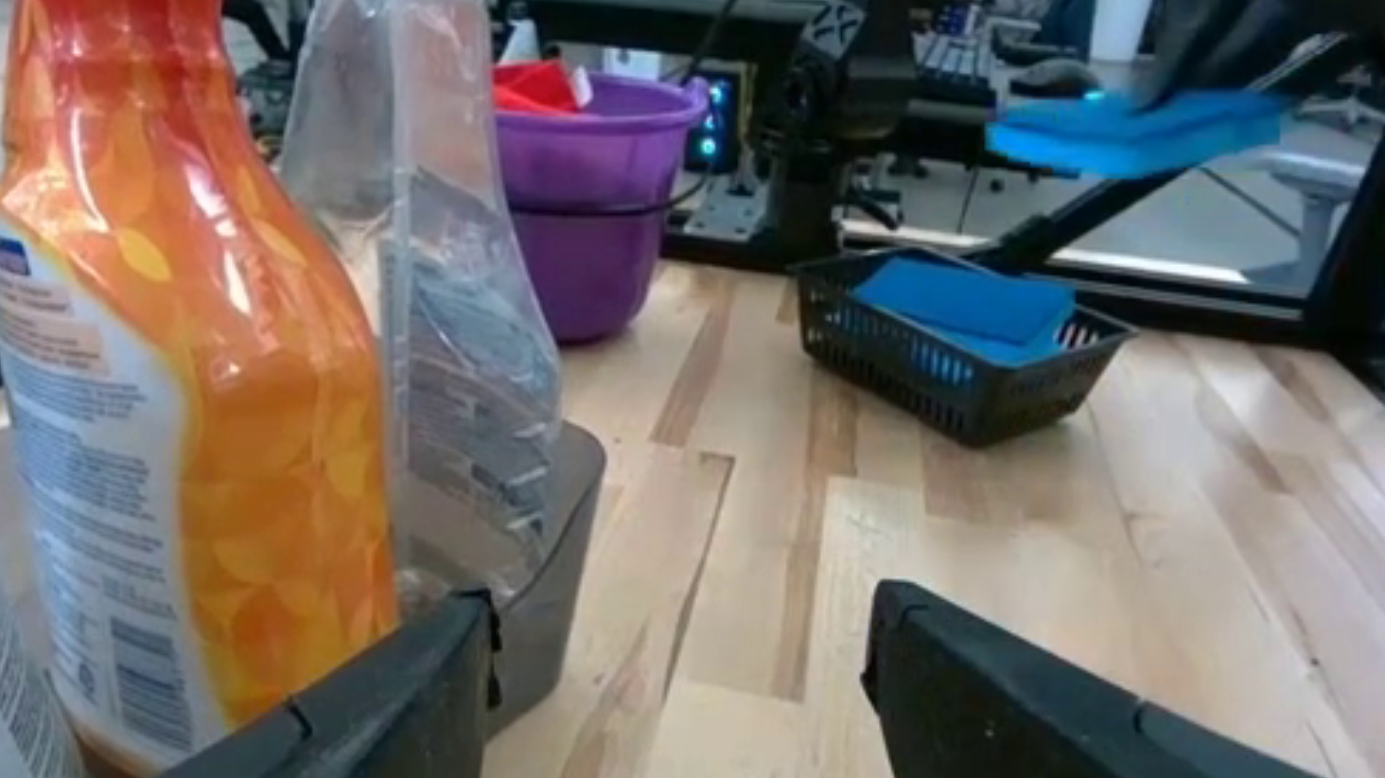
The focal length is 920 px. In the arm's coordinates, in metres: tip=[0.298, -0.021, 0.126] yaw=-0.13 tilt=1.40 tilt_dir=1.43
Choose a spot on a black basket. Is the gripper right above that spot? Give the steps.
Black basket: at (980, 398)
Going straight down, the gripper lands: below the image
Offset right in the image ≈ 0.176 m
Offset up in the image ≈ 0.317 m
Image right, in the arm's axes = (cos(yaw), sin(yaw)) = (cos(-0.13), sin(-0.13)) = (0.992, -0.130)
Image up, in the arm's axes = (-sin(yaw), cos(yaw)) = (0.130, 0.992)
Move = offset right × image right + offset up × image up = 0.176 × (0.992, -0.130) + 0.317 × (0.130, 0.992) = (0.216, 0.292) m
Goal = tip + move = (0.298, -0.021) + (0.216, 0.292) = (0.514, 0.271) m
Distance to move = √(0.216² + 0.292²) = 0.363 m
Lined up (within 0.02 m)? 0.363 ≥ 0.02, so no
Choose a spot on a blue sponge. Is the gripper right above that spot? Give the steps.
Blue sponge: at (1094, 137)
Going straight down, the gripper lands: below the image
Offset right in the image ≈ 0.193 m
Offset up in the image ≈ 0.320 m
Image right, in the arm's axes = (cos(yaw), sin(yaw)) = (cos(-0.13), sin(-0.13)) = (0.992, -0.130)
Image up, in the arm's axes = (-sin(yaw), cos(yaw)) = (0.130, 0.992)
Move = offset right × image right + offset up × image up = 0.193 × (0.992, -0.130) + 0.320 × (0.130, 0.992) = (0.233, 0.292) m
Goal = tip + move = (0.298, -0.021) + (0.233, 0.292) = (0.531, 0.271) m
Distance to move = √(0.233² + 0.292²) = 0.374 m
Lined up (within 0.02 m)? 0.374 ≥ 0.02, so no
